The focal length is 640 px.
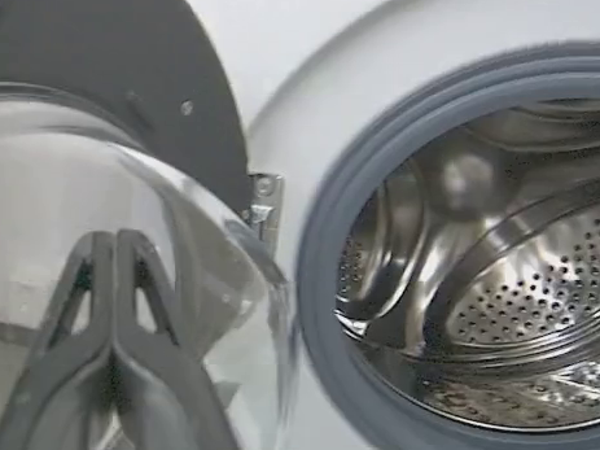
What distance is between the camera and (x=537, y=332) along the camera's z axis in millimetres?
871

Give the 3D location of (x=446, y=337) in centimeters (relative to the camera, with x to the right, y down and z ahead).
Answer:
(18.1, 14.7, 89.4)

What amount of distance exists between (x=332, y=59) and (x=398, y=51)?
1.67 inches

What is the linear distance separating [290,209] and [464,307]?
1.518 feet

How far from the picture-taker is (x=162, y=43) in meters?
0.278

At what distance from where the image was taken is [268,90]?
1.459ft

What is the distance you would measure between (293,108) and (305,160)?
3.9cm

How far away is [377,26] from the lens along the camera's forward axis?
0.443m

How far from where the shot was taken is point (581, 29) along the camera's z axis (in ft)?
1.428

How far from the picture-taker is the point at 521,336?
872mm

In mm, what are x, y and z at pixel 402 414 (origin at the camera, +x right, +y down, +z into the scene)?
(77, 151, 541)

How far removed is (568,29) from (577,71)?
0.089ft

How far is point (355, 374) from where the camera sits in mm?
520

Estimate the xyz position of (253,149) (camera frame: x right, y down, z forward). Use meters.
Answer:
(-0.035, -0.055, 0.471)

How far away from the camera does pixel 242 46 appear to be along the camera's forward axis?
0.437m

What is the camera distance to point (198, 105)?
32.3 centimetres
